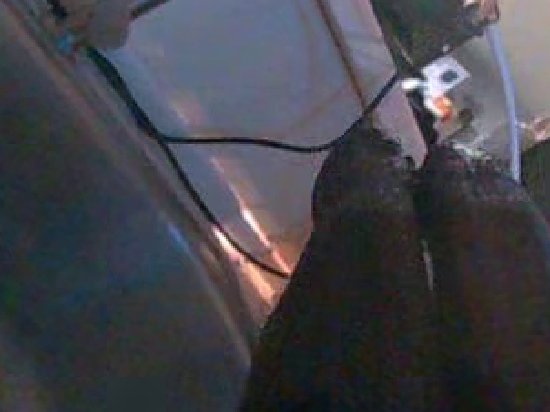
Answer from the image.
camera range to pixel (51, 394) = 0.58 metres
sensor-to-pixel (166, 104) distance = 0.64 metres
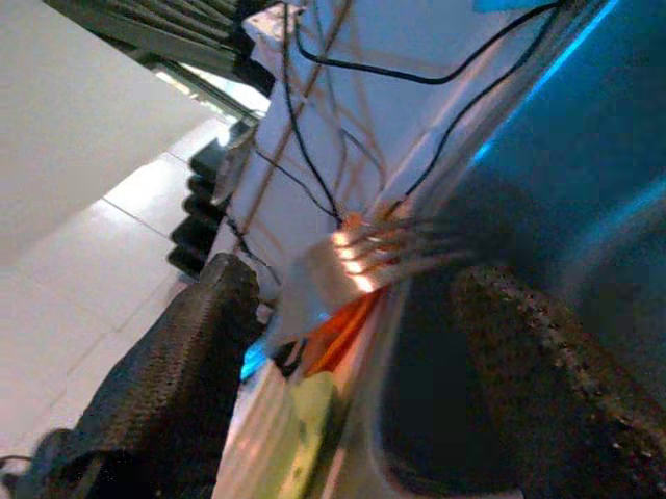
camera range to pixel (313, 473) = 0.29 metres
sensor-to-pixel (569, 134) distance = 0.37 metres
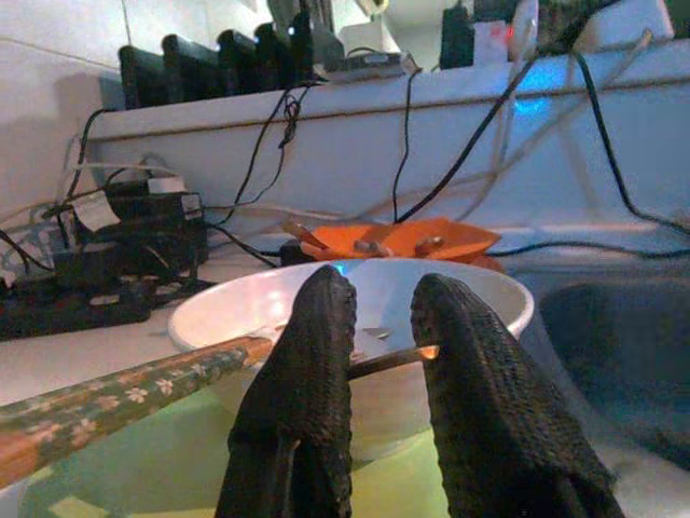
camera range to pixel (47, 91) = 0.64 metres
sensor-to-pixel (245, 54) distance = 0.66 metres
